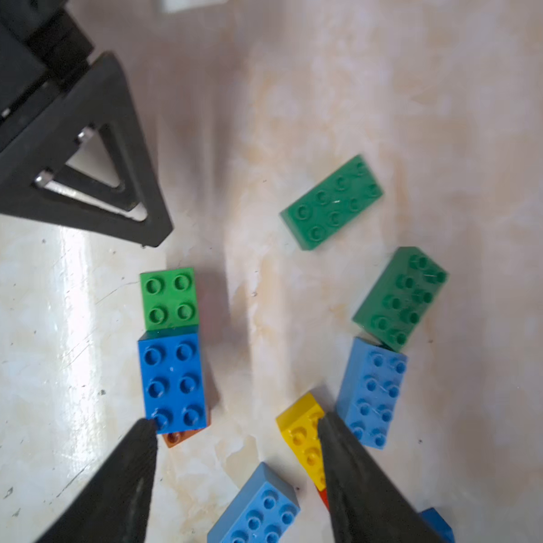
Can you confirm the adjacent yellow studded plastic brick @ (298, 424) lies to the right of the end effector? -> Yes
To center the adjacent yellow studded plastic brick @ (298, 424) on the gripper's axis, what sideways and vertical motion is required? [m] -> Right 0.040 metres, down 0.097 metres
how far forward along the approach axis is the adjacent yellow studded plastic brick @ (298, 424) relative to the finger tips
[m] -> 0.078 metres
